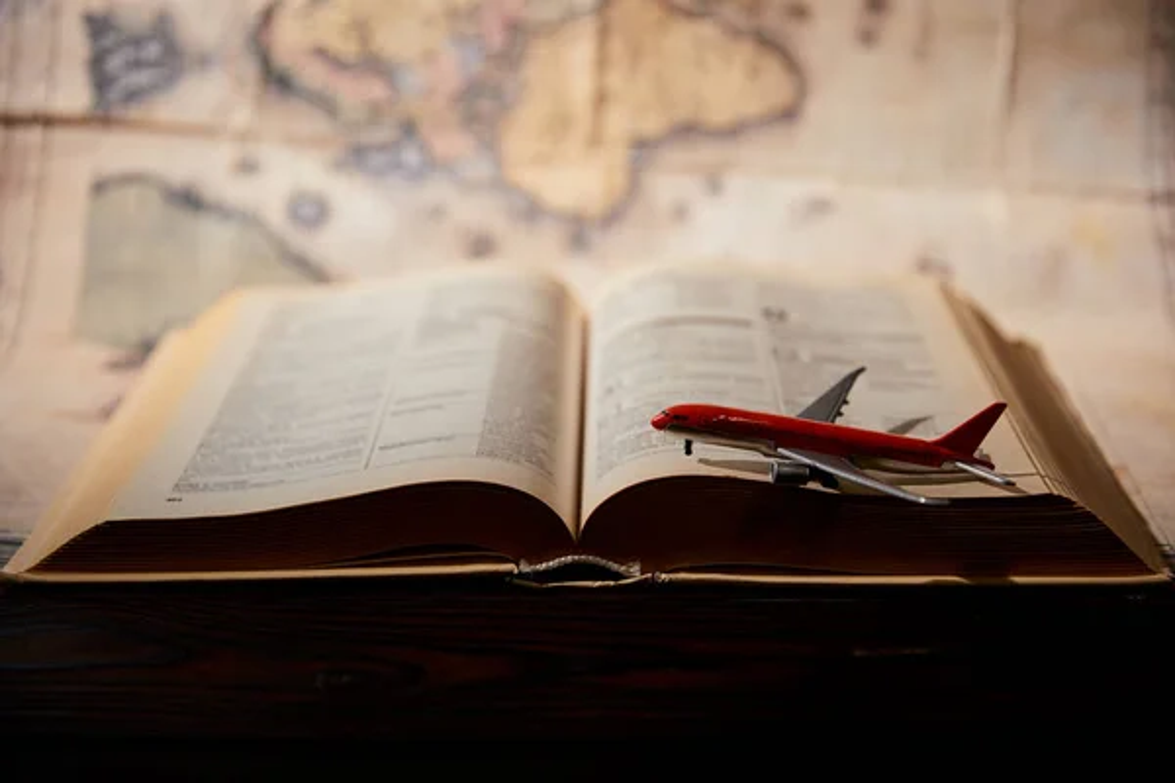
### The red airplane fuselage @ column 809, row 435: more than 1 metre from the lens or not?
No

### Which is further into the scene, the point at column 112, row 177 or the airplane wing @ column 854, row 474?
The point at column 112, row 177 is further away.

